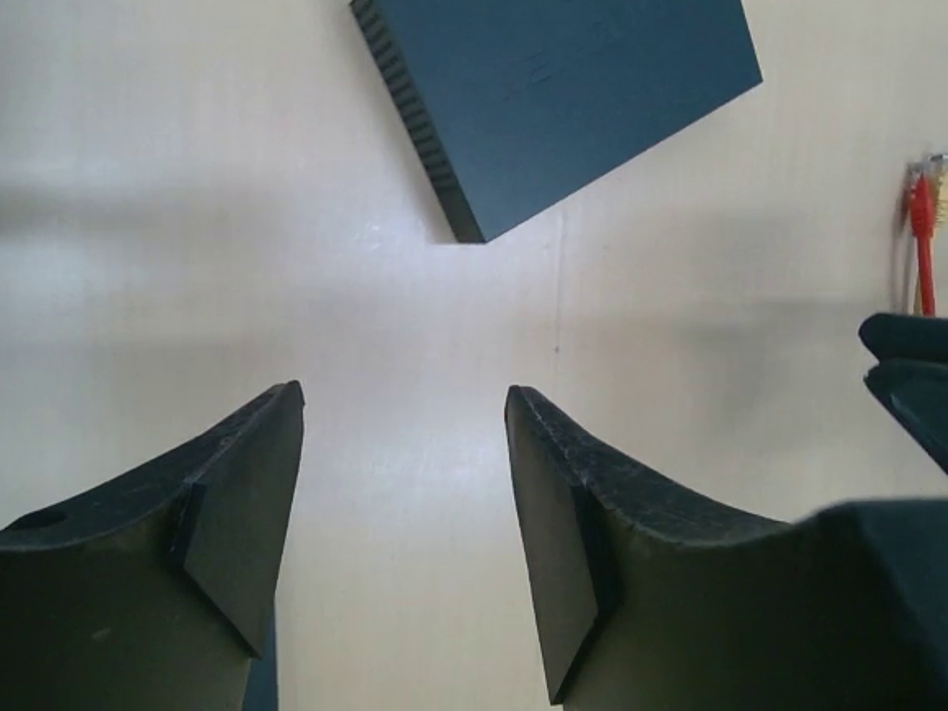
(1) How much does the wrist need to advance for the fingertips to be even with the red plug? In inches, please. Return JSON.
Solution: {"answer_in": 8}
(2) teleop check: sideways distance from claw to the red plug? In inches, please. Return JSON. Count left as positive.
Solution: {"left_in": -11}
